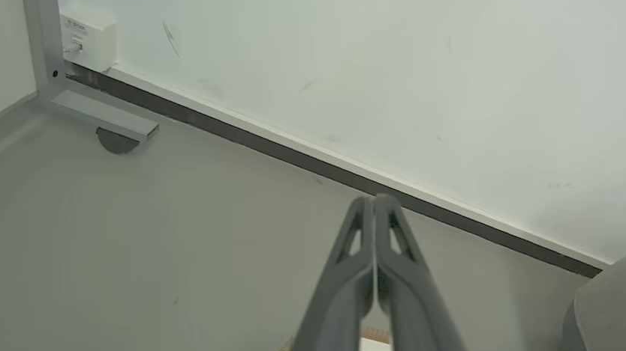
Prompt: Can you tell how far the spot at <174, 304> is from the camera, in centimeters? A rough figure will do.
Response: 54 centimeters

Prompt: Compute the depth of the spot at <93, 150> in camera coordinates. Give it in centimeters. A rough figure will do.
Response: 70 centimeters

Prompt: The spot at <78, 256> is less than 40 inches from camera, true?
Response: Yes

